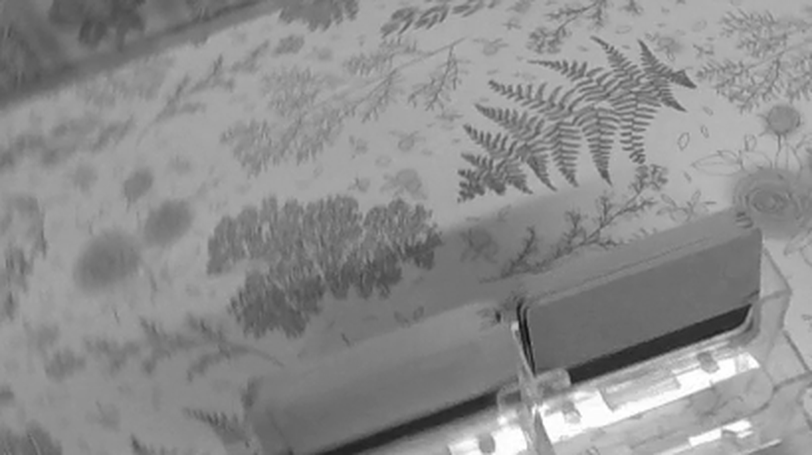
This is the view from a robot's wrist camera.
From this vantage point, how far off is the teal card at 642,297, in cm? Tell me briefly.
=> Roughly 27.0 cm.
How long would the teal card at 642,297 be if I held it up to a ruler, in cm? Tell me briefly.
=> It comes to about 9.0 cm.
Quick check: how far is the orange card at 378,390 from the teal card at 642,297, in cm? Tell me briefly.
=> That's roughly 9.8 cm.
